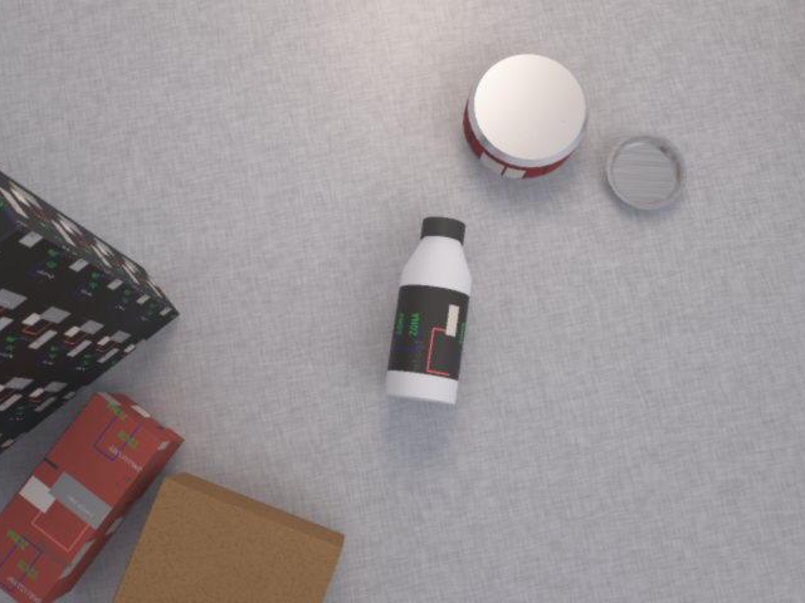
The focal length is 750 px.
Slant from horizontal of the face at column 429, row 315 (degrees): 6
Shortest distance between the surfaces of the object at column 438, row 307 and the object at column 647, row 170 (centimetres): 11
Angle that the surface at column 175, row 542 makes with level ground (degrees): 0
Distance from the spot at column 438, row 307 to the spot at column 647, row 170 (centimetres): 20
